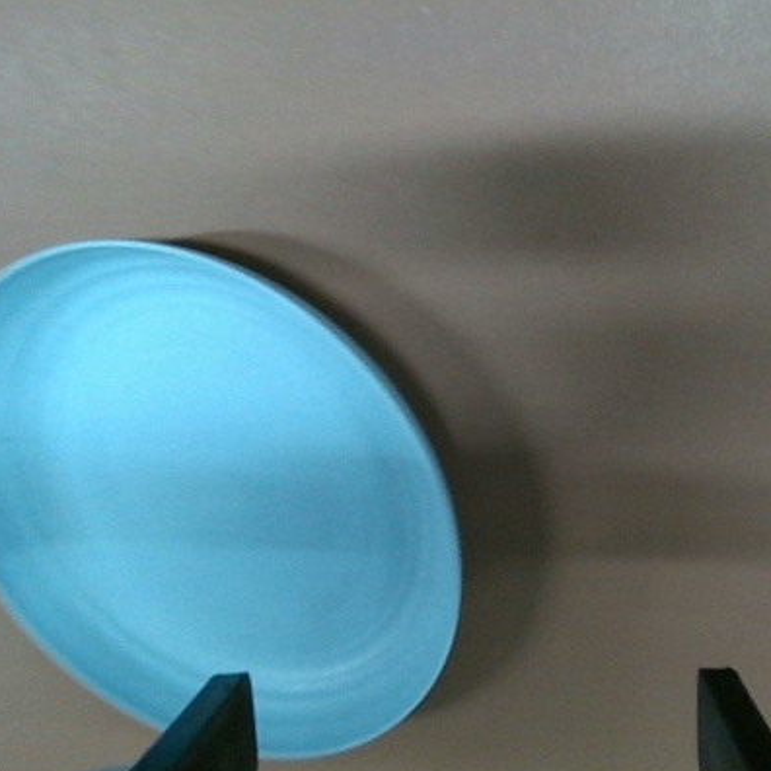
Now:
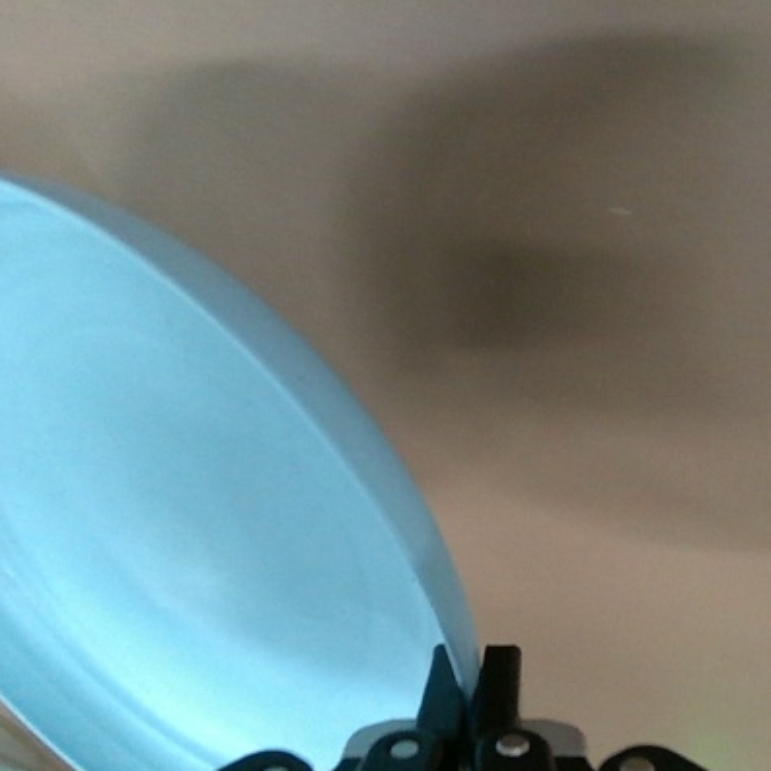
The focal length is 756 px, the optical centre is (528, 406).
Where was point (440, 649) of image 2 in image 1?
on the gripper
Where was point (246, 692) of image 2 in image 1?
out of view
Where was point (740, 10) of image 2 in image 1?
out of view
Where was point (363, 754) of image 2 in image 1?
on the gripper
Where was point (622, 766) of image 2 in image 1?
on the gripper
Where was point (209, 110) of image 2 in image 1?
out of view
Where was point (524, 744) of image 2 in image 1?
on the gripper
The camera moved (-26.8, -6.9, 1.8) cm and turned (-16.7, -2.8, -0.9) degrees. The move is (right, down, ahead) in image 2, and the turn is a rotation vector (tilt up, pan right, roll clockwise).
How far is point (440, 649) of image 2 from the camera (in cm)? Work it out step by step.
Match in image 1: it moves with the camera, so can't triangulate
Estimated depth ≈ 15.1 cm
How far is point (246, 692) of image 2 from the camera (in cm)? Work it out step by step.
Match in image 1: out of view, so can't triangulate
Estimated depth ≈ 20.1 cm
